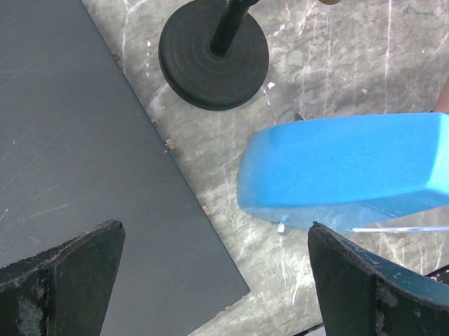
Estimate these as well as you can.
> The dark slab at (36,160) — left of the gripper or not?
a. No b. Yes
b. Yes
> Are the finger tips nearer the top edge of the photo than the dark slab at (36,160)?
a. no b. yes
a. no
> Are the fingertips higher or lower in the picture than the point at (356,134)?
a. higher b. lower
b. lower
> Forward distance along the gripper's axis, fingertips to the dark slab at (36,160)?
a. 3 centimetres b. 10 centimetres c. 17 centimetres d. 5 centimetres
b. 10 centimetres
